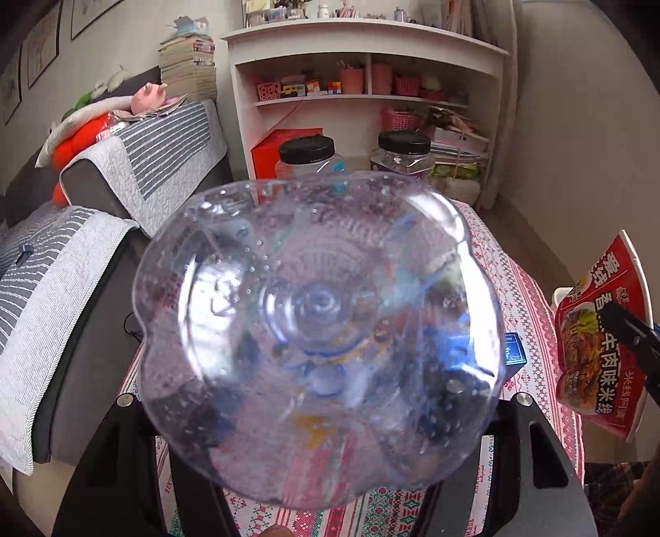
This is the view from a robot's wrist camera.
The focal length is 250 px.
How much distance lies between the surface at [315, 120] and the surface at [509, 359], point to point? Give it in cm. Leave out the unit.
124.5
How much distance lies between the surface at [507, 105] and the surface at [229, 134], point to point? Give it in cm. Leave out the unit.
125.3
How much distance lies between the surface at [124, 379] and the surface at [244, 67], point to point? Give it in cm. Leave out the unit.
100.4
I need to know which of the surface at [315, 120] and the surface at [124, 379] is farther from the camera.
surface at [315, 120]
